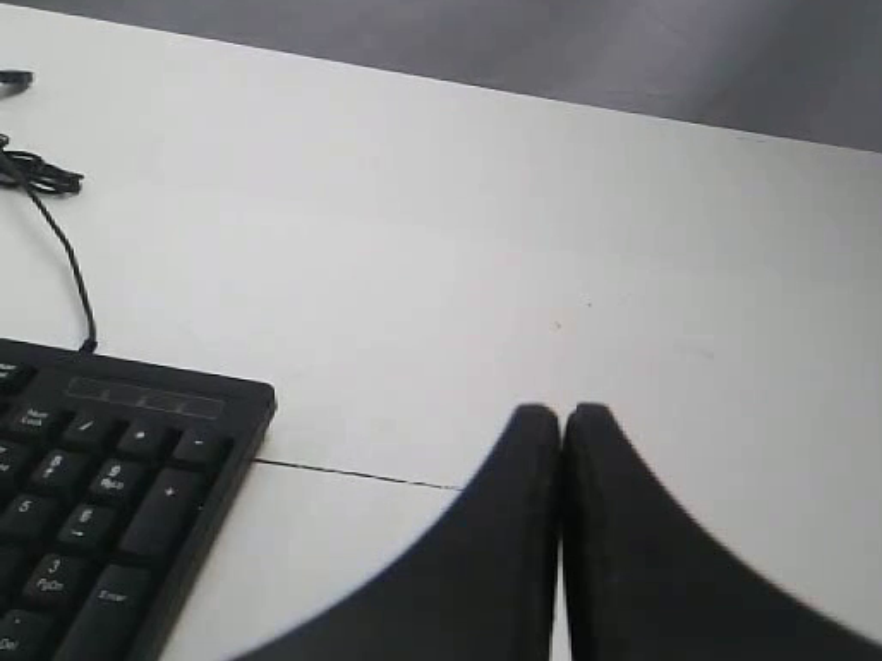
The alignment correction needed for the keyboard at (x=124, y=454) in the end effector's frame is 146 mm to the left and 88 mm down.
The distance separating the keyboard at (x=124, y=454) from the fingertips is 231 mm.
